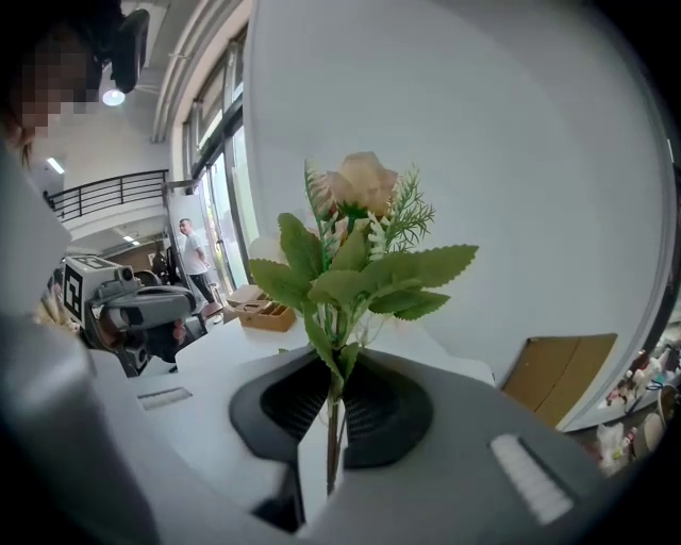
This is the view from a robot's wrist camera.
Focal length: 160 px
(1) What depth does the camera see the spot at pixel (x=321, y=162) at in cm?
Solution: Around 62.8 cm.
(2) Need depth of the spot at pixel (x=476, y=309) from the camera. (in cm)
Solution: Around 46.8 cm.
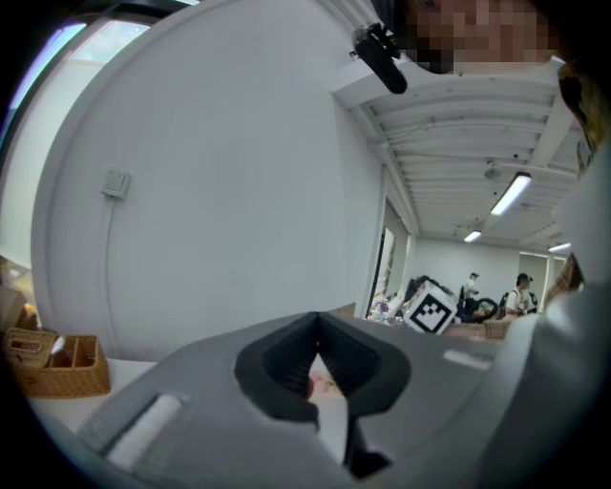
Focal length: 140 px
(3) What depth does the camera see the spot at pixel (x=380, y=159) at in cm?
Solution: Around 149.5 cm.
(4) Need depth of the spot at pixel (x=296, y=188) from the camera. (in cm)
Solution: Around 71.5 cm.
